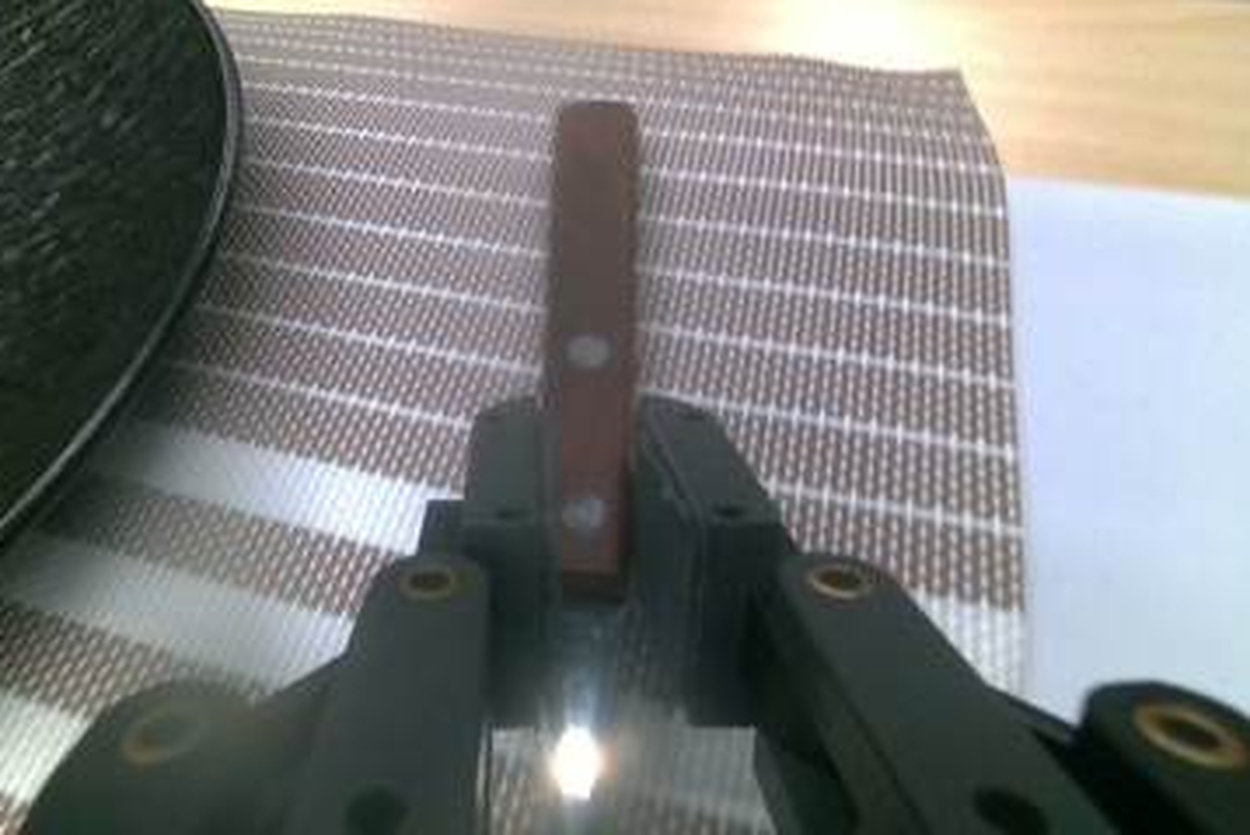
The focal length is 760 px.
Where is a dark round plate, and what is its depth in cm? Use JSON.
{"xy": [8, 127], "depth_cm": 15.2}
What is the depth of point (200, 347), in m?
0.135
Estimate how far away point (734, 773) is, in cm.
9.0
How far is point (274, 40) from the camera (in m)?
0.189
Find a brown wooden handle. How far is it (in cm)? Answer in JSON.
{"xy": [595, 162], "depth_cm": 12.5}
